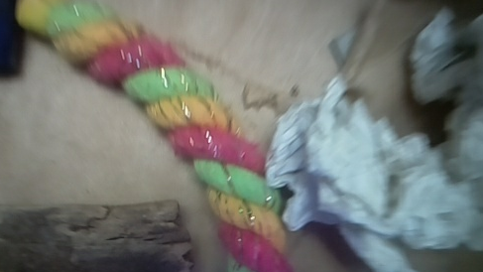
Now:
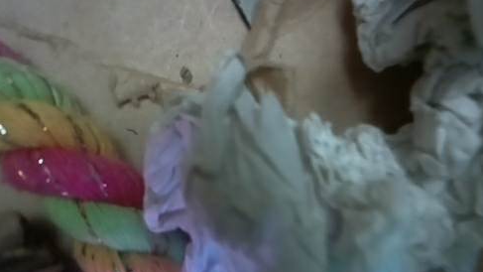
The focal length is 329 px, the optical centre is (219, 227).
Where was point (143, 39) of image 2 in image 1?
[269, 65]
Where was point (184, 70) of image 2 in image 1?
[293, 89]
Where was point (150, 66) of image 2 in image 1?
[271, 83]
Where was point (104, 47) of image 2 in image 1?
[243, 68]
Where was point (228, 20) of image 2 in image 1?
[326, 58]
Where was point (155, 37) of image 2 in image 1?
[277, 65]
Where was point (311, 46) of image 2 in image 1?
[381, 80]
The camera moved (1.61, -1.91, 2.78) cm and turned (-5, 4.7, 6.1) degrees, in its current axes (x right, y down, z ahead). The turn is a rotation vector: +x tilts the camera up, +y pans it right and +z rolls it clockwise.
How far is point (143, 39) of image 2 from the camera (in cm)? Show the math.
Same point in image 1: (269, 65)
Lens distortion: too large to triangulate
Depth ≈ 6.1 cm
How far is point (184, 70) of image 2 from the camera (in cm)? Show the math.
Same point in image 1: (293, 89)
Lens distortion: small
Without the rotation = (293, 89) rotated by (5, -4.7, -6.1) degrees = (251, 50)
Shift in x = 251 − 184 = 67 px
Pixels from centre = 251 − 219 = 32 px
Depth = (focal length × move right − pixels from centre × move ahead) / shift = (329 × 1.61 − 32 × 2.78) / 67 = (529.69 − 88.96) / 67 = 440.73 / 67 = 6.6 cm
